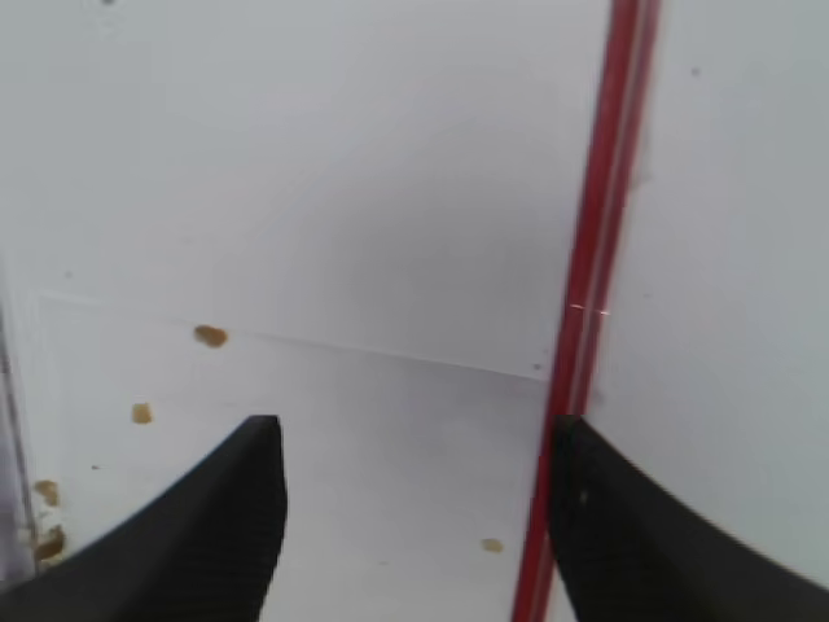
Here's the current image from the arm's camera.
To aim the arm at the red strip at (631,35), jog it 49 mm to the right and 75 mm up.
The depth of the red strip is 143 mm.
